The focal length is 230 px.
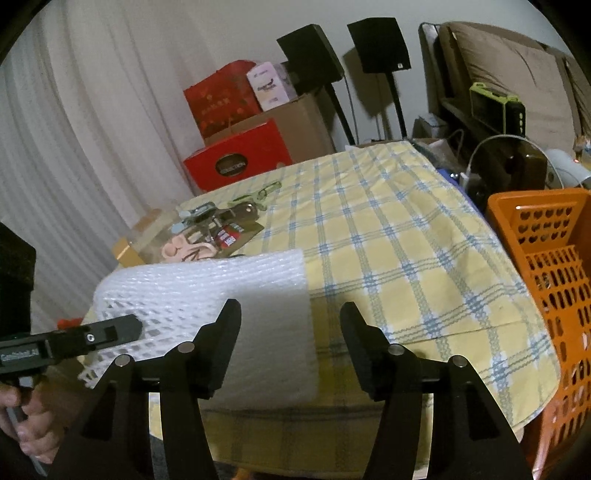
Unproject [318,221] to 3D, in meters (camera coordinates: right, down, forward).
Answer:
(0.029, -0.023, 0.227)

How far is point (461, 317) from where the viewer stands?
96mm

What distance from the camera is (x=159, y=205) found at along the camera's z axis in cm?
55.8

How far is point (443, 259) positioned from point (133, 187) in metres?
0.64

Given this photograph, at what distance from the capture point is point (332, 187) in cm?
26.8

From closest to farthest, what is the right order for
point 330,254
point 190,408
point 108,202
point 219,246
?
point 190,408 → point 330,254 → point 219,246 → point 108,202

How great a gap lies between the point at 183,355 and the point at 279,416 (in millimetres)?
68

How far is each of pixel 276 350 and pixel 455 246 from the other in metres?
0.14

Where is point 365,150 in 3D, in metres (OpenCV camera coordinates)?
(0.117, -0.146, 0.315)

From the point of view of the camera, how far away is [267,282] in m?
0.16

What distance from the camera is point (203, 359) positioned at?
0.233 ft

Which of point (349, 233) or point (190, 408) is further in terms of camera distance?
point (349, 233)

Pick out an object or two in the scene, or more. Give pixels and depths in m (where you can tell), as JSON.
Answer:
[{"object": "yellow checked cloth", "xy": [388, 239], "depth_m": 0.172}, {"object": "orange basket", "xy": [547, 266]}, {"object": "sheet", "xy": [206, 291], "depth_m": 0.157}]

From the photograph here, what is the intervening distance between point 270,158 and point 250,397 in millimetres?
619

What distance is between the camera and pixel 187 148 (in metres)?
0.68

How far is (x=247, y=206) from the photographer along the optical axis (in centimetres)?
26.0

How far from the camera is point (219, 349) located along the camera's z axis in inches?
3.13

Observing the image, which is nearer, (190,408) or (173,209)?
(190,408)
